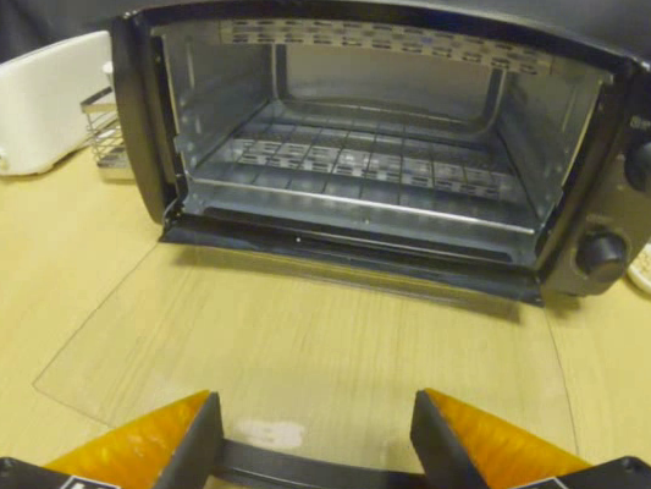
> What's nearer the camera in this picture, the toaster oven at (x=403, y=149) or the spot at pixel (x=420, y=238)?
The spot at pixel (x=420, y=238)
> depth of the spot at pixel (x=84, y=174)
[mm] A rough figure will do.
399 millimetres
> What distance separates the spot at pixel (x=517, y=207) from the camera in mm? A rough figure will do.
276 millimetres
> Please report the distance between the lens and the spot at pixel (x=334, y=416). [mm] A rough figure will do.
186 millimetres
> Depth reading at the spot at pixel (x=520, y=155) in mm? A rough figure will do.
294 millimetres
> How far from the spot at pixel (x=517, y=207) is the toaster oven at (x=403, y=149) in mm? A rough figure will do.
126 millimetres
